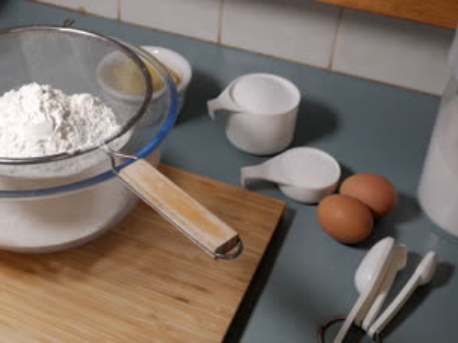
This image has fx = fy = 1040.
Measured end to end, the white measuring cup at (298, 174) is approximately nine centimetres.
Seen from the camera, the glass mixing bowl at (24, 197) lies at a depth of eighty centimetres.
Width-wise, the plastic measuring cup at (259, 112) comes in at eight centimetres.
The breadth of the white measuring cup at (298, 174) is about five centimetres.
